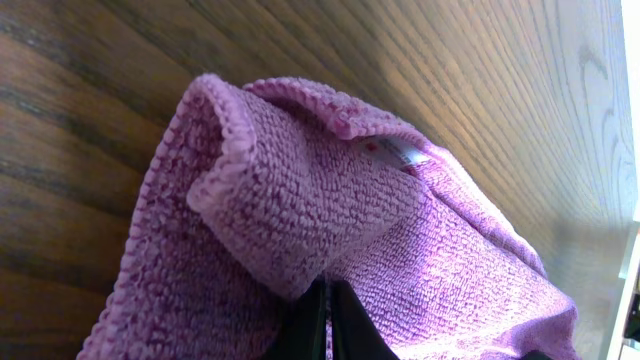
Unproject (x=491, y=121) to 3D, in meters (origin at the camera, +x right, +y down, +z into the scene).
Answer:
(0.086, -0.030, 0.164)

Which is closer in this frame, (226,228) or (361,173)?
(226,228)

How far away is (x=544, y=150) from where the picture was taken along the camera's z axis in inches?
9.04

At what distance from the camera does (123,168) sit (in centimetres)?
6.2

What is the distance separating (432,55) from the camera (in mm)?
121

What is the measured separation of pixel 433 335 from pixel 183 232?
113 mm

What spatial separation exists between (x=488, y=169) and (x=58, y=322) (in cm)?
18.0

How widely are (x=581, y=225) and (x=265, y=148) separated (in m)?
0.436

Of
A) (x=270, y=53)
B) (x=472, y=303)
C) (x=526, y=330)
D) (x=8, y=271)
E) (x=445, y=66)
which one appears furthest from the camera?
(x=526, y=330)

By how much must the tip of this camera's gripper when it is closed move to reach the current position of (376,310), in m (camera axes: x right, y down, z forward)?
(0.020, 0.011, 0.016)

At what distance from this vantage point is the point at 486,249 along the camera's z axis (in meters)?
0.153

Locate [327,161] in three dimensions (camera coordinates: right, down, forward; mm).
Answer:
(1, -5, 81)

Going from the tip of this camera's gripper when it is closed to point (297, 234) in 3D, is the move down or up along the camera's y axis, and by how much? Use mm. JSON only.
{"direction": "up", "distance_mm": 22}

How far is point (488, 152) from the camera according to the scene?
0.168 meters

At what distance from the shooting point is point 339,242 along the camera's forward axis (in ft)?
0.277

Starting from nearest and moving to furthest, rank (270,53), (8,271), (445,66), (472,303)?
(8,271) → (270,53) → (445,66) → (472,303)

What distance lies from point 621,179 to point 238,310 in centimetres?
66.3

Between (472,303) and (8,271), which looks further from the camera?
(472,303)

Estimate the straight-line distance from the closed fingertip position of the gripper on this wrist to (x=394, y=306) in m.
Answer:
0.036

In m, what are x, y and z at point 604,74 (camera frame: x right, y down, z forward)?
(0.276, -0.104, 0.314)

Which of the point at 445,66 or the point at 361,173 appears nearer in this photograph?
the point at 361,173

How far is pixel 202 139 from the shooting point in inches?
2.57

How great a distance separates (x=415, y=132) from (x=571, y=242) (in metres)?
0.352

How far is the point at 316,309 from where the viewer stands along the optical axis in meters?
0.074

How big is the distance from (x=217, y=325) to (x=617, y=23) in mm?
434

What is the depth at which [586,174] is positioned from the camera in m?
0.335

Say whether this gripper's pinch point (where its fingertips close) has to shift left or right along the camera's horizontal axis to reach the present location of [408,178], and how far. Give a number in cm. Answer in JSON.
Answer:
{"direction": "right", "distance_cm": 3.1}
